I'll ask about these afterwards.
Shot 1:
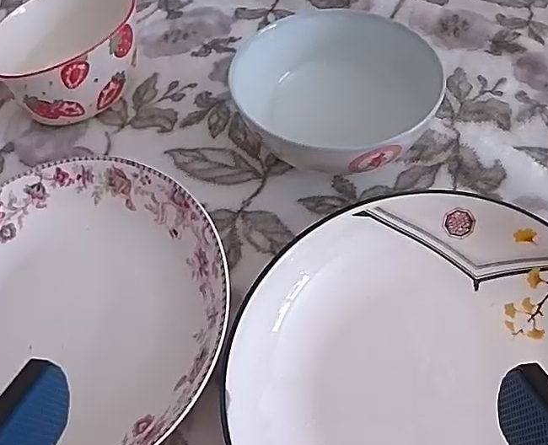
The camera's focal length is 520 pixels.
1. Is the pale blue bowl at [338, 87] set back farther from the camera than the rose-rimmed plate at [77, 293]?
yes
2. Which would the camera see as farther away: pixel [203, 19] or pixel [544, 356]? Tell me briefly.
Looks like pixel [203, 19].
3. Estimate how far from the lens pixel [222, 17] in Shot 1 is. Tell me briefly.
Somewhere near 15.3 in.
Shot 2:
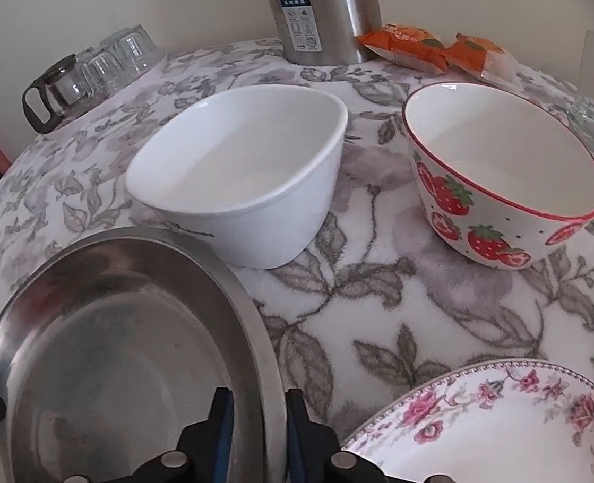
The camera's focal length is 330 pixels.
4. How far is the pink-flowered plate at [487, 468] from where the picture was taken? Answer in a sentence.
Its depth is about 3.7 in.
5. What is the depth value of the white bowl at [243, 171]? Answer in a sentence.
It's about 9.1 in away.
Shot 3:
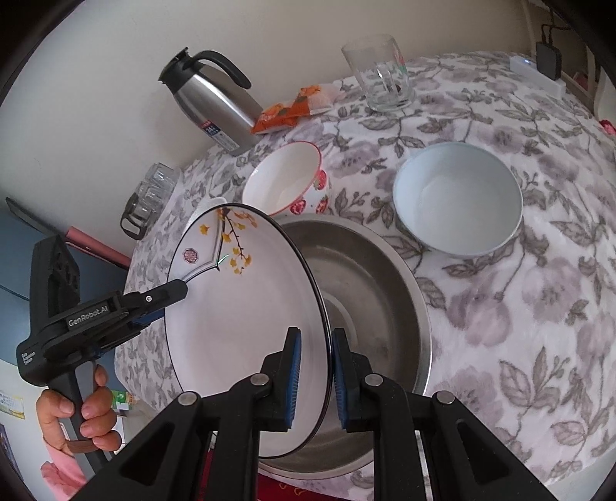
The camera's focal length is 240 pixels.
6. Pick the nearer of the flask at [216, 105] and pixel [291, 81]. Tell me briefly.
Closer: the flask at [216, 105]
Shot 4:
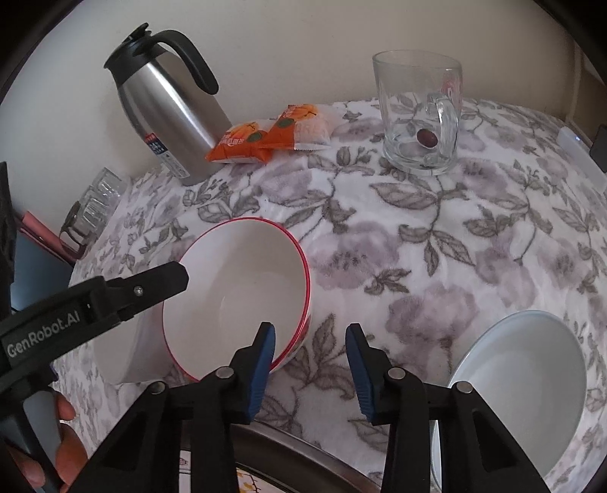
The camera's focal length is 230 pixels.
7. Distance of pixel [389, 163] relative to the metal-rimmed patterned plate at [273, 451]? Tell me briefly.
About 10.2 in.
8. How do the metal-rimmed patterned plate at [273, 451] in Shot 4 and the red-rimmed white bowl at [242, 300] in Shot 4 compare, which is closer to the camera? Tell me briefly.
The metal-rimmed patterned plate, I think.
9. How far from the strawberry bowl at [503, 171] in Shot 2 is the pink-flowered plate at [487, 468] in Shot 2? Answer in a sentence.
I get 7.4 in.
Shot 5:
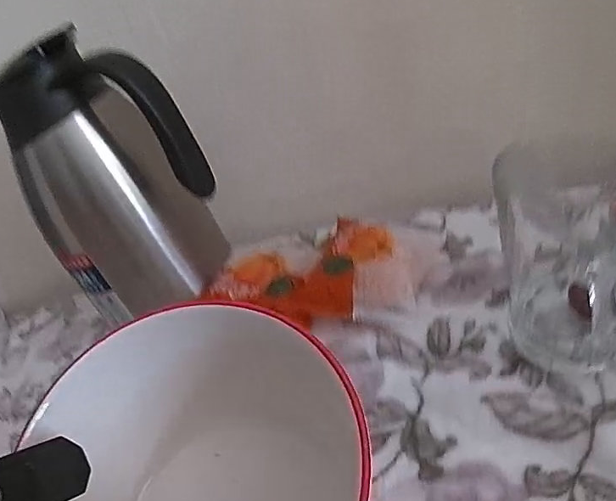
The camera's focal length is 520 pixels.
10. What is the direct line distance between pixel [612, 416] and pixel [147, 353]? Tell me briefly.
9.2 in
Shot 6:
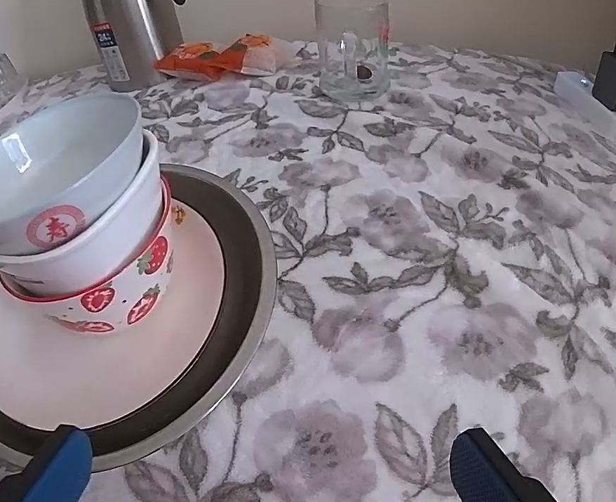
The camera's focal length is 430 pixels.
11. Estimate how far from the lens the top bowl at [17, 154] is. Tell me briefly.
8.4 in from the camera.
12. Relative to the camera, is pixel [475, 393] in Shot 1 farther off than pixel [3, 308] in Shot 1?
no
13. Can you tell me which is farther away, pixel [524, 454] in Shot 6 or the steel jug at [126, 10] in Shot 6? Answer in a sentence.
I'd go with the steel jug at [126, 10] in Shot 6.
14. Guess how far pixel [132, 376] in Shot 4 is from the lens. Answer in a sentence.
The camera is 5.6 in from pixel [132, 376] in Shot 4.
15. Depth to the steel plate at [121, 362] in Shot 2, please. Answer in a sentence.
That's 6.1 in.
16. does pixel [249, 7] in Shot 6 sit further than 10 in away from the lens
yes
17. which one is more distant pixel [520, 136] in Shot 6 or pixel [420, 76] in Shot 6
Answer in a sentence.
Pixel [420, 76] in Shot 6 lies farther out.
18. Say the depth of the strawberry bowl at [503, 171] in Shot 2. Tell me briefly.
Roughly 7.8 in from the viewpoint.
